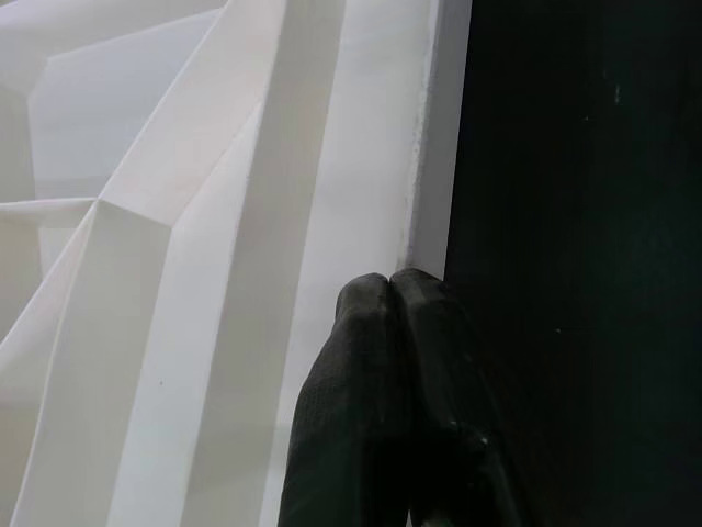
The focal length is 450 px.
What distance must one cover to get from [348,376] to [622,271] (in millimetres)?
98

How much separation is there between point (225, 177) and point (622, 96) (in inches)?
5.76

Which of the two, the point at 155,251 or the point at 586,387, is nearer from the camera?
the point at 586,387

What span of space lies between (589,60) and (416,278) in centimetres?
10.5

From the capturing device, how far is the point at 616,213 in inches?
4.99

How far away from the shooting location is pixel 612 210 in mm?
127

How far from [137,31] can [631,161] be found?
0.836ft

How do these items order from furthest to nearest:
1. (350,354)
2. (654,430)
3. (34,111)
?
(34,111) → (654,430) → (350,354)

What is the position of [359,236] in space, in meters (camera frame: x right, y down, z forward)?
(0.001, -0.009, 0.154)

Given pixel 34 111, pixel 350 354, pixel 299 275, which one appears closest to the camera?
pixel 350 354

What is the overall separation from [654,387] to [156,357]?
0.167m

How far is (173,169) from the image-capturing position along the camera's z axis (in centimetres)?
18.7

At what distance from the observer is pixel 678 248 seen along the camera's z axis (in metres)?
0.119

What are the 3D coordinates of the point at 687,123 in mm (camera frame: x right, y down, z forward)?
(93, -40, 124)

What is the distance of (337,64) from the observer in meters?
0.182

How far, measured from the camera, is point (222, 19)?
176 millimetres

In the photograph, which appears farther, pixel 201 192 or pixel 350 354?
pixel 201 192

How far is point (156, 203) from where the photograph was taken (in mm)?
189

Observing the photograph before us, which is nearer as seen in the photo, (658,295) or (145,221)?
(658,295)

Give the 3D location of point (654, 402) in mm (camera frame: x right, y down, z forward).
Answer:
(77, 36, 114)

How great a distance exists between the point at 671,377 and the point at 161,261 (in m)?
0.184

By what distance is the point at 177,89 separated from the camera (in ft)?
0.598

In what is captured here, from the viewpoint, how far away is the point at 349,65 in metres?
0.180
